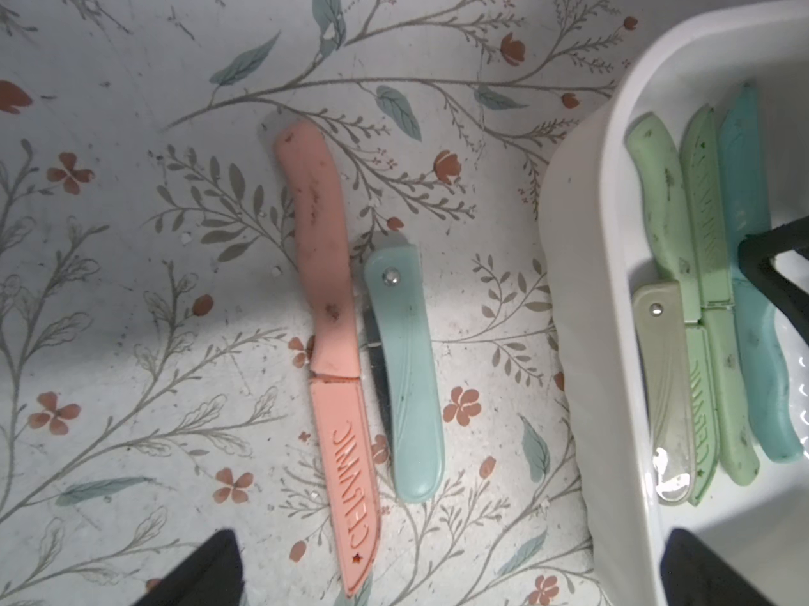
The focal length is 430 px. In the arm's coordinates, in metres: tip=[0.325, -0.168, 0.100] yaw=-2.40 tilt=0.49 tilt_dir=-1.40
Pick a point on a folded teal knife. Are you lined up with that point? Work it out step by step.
Folded teal knife: pixel (408, 376)
Spot straight below the gripper: (396, 435)
Offset right in the image ≈ 0.005 m
Offset up in the image ≈ 0.021 m
Image right, in the arm's axes = (cos(yaw), sin(yaw)) = (cos(-2.40), sin(-2.40)) = (-0.737, -0.675)
Image up, in the arm's axes = (-sin(yaw), cos(yaw)) = (0.675, -0.737)
Move = offset right × image right + offset up × image up = 0.005 × (-0.737, -0.675) + 0.021 × (0.675, -0.737) = (0.010, -0.019) m
New position = tip + move = (0.325, -0.168) + (0.010, -0.019) = (0.335, -0.187) m
Length of the move = √(0.010² + (-0.019)²) = 0.021 m
Lined up (within 0.02 m)? 0.021 ≥ 0.02, so no
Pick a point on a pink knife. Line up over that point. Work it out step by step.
Pink knife: pixel (324, 269)
Spot straight below the gripper: (396, 435)
Offset right in the image ≈ -0.027 m
Offset up in the image ≈ 0.060 m
Image right, in the arm's axes = (cos(yaw), sin(yaw)) = (cos(-2.40), sin(-2.40)) = (-0.737, -0.675)
Image up, in the arm's axes = (-sin(yaw), cos(yaw)) = (0.675, -0.737)
Move = offset right × image right + offset up × image up = -0.027 × (-0.737, -0.675) + 0.060 × (0.675, -0.737) = (0.060, -0.026) m
New position = tip + move = (0.325, -0.168) + (0.060, -0.026) = (0.385, -0.194) m
Length of the move = √(0.060² + (-0.026)²) = 0.065 m
Lined up before moving (within 0.02 m)? 0.065 ≥ 0.02, so no
